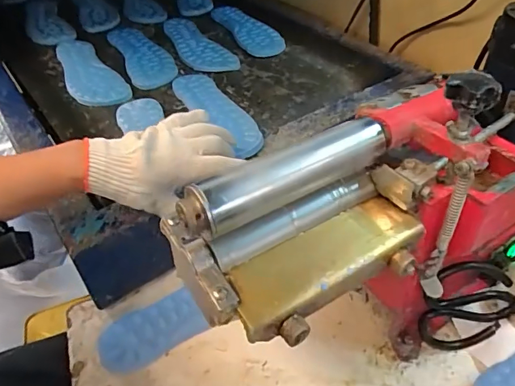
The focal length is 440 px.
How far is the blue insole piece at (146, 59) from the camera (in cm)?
79.1
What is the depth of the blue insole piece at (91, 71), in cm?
74.5
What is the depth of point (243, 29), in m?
0.871
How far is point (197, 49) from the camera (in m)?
0.820
